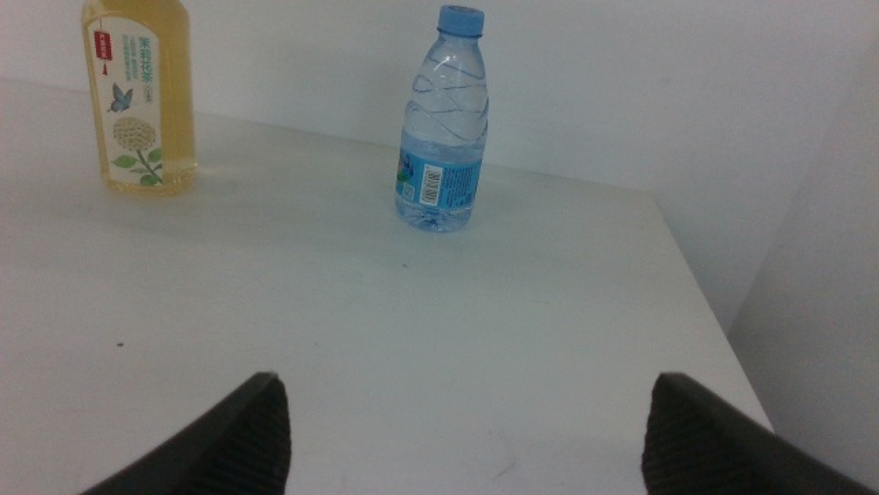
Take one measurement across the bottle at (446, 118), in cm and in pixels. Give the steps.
Actual size ≈ 6.1 cm
Opposite edges: (405, 111), (486, 125)
Size in the image = sqrt((486 - 405)^2 + (125 - 111)^2) = 82 px
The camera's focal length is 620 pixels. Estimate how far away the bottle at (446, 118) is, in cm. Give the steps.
Distance from the camera = focal length * actual size / size in the image = 620 * 6.1 / 82 = 46.1 cm
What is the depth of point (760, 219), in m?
0.662
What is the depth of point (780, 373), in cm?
62.1
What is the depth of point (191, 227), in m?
0.447
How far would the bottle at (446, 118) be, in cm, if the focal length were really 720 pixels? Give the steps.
Distance from the camera = focal length * actual size / size in the image = 720 * 6.1 / 82 = 53.6 cm
